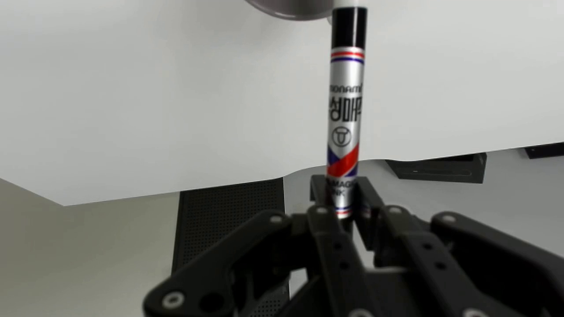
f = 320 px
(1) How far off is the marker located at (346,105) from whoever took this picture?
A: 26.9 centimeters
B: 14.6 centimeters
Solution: B
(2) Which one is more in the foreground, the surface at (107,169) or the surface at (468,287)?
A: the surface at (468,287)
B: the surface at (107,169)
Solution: A
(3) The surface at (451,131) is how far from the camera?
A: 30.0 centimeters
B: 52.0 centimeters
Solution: B
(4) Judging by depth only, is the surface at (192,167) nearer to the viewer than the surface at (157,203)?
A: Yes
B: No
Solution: A
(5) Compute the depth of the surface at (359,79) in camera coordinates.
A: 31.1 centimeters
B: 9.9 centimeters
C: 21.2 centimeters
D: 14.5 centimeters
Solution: D
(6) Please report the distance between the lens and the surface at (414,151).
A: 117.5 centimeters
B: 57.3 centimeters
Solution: B
